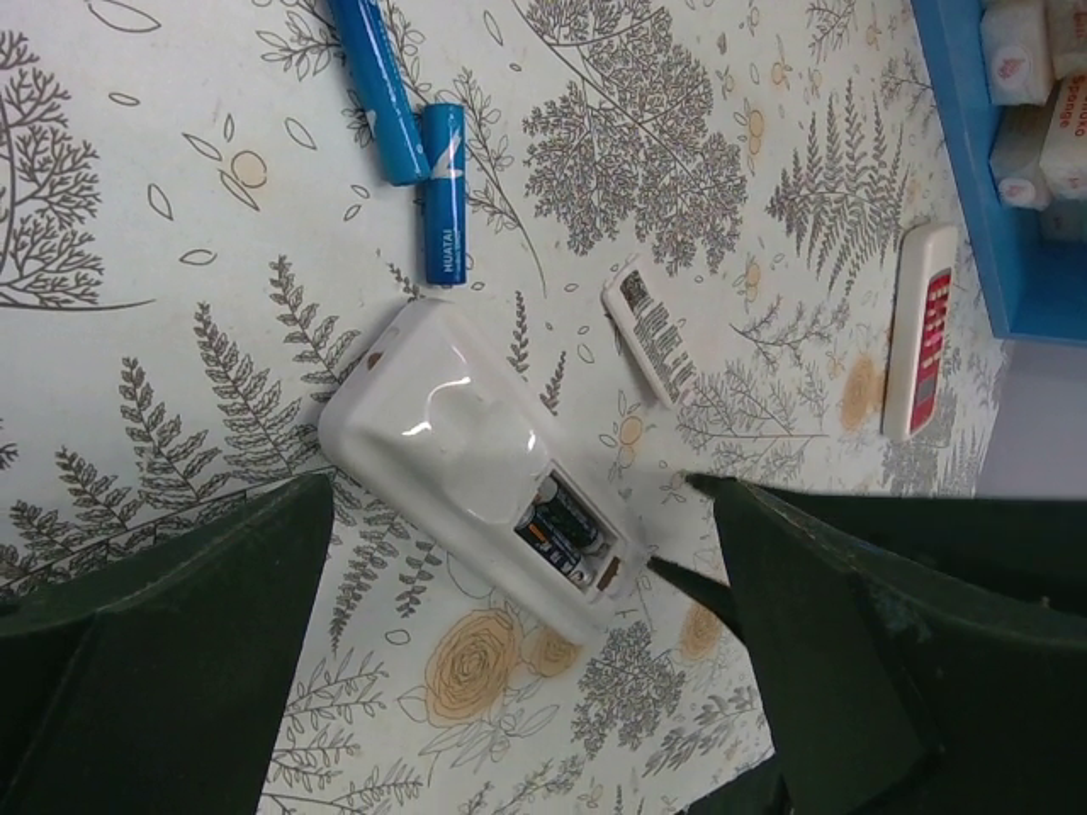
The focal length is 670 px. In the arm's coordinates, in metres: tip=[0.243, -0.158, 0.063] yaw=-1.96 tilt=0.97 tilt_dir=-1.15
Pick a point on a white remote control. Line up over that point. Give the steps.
White remote control: at (445, 421)
Going straight down, the gripper lands at: (456, 469)
Error right in the picture ≈ -0.003 m
Error up in the picture ≈ 0.013 m
Picture right, in the arm's axes = (cos(yaw), sin(yaw)) = (cos(-1.96), sin(-1.96)) = (-0.379, -0.925)
Picture up, in the arm's axes = (-sin(yaw), cos(yaw)) = (0.925, -0.379)
Move = error right * picture right + error up * picture up = -0.003 * (-0.379, -0.925) + 0.013 * (0.925, -0.379) = (0.013, -0.002) m
Goal = tip + move = (0.243, -0.158) + (0.013, -0.002) = (0.256, -0.160) m
Distance to move = sqrt(0.013^2 + (-0.002)^2) = 0.013 m
Lined up to begin with (within 0.02 m)? 0.013 < 0.02, so yes
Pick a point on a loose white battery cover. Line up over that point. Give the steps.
Loose white battery cover: at (649, 335)
Going straight down, the gripper lands at: (456, 469)
Error right in the picture ≈ 0.096 m
Error up in the picture ≈ 0.024 m
Picture right, in the arm's axes = (cos(yaw), sin(yaw)) = (cos(-1.96), sin(-1.96)) = (-0.379, -0.925)
Picture up, in the arm's axes = (-sin(yaw), cos(yaw)) = (0.925, -0.379)
Move = error right * picture right + error up * picture up = 0.096 * (-0.379, -0.925) + 0.024 * (0.925, -0.379) = (-0.014, -0.098) m
Goal = tip + move = (0.243, -0.158) + (-0.014, -0.098) = (0.229, -0.256) m
Distance to move = sqrt((-0.014)^2 + (-0.098)^2) = 0.099 m
Lined up to begin with (within 0.02 m)? 0.099 >= 0.02, so no
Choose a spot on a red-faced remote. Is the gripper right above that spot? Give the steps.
Red-faced remote: at (924, 333)
Going straight down, the gripper lands at: (456, 469)
Error right in the picture ≈ 0.350 m
Error up in the picture ≈ 0.008 m
Picture right, in the arm's axes = (cos(yaw), sin(yaw)) = (cos(-1.96), sin(-1.96)) = (-0.379, -0.925)
Picture up, in the arm's axes = (-sin(yaw), cos(yaw)) = (0.925, -0.379)
Move = error right * picture right + error up * picture up = 0.350 * (-0.379, -0.925) + 0.008 * (0.925, -0.379) = (-0.125, -0.327) m
Goal = tip + move = (0.243, -0.158) + (-0.125, -0.327) = (0.118, -0.485) m
Distance to move = sqrt((-0.125)^2 + (-0.327)^2) = 0.350 m
Lined up (within 0.02 m)? 0.350 >= 0.02, so no
